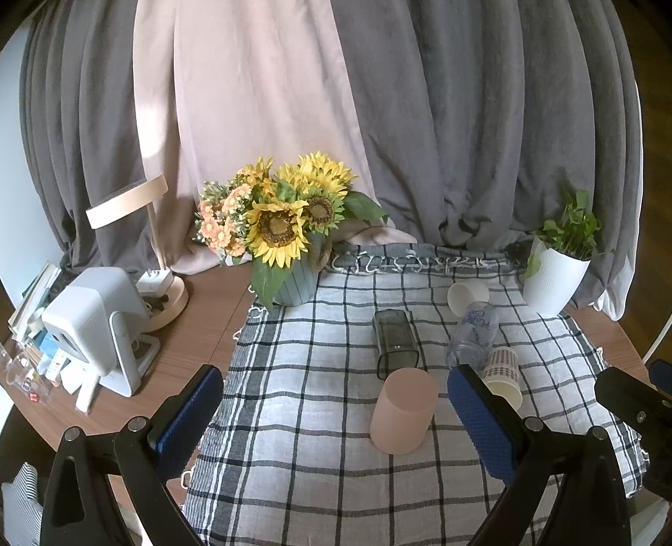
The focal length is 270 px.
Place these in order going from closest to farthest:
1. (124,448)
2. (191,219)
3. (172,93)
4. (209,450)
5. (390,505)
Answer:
(124,448) → (390,505) → (209,450) → (172,93) → (191,219)

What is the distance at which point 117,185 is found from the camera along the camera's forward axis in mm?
537

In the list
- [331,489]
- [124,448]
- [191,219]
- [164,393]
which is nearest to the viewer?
[124,448]

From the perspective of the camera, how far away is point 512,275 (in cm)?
57.1

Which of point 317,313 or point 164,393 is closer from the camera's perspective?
point 164,393

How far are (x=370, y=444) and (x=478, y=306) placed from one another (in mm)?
275

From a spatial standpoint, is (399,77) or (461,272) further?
(461,272)

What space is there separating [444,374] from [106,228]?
87.8 cm

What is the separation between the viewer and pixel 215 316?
1.695ft

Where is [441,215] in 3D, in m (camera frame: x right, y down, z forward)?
(0.232, -0.128, 0.564)

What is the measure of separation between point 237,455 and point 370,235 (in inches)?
21.12

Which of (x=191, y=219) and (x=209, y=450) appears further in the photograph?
(x=191, y=219)

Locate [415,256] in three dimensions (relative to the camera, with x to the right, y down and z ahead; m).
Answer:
(0.181, -0.038, 0.606)

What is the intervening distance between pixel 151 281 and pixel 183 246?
0.16m

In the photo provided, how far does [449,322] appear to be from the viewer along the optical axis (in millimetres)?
470

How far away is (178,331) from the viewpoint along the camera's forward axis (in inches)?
18.89

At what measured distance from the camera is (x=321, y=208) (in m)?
0.38

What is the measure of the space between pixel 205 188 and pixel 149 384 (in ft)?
1.12

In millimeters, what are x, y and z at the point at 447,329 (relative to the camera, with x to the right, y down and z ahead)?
(201, 100, 457)

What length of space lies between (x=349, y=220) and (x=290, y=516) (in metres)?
0.56

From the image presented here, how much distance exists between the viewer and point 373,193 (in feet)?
2.07

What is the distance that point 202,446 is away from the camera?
0.28 meters

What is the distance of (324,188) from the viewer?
42.8cm
